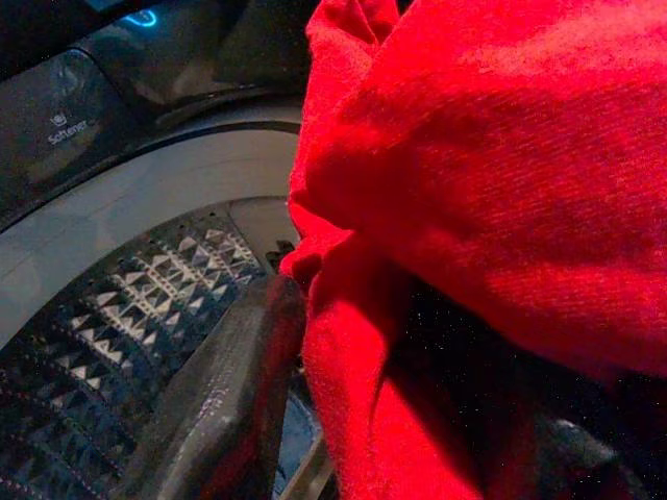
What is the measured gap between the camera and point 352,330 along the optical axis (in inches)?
2.84

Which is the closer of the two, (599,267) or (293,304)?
(599,267)

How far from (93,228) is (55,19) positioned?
19.7cm

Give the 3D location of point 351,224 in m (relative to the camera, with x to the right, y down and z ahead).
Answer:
(0.003, -0.005, 0.071)

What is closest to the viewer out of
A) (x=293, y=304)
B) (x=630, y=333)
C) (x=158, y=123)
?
(x=630, y=333)

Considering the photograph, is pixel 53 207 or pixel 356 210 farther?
pixel 53 207

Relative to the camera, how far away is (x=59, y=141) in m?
0.33

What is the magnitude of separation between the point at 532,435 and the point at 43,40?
36.0 centimetres

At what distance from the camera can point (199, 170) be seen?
0.41 m

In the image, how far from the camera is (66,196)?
372mm

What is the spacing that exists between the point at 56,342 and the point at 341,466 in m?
0.48

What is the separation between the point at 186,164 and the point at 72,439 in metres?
0.32

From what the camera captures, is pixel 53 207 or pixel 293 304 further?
pixel 53 207

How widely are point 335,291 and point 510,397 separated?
33mm

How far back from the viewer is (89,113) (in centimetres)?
32.5

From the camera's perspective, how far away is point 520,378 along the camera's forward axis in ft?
0.20

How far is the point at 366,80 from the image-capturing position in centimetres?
6.2

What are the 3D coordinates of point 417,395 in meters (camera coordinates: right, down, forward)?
(0.014, 0.025, 0.073)

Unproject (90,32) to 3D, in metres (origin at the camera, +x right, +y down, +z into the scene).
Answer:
(-0.171, -0.154, 0.293)

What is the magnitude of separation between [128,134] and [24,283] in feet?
0.62

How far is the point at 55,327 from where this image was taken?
0.45 metres

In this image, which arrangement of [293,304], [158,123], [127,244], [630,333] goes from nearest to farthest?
[630,333]
[293,304]
[158,123]
[127,244]

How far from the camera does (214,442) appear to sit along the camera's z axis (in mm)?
57
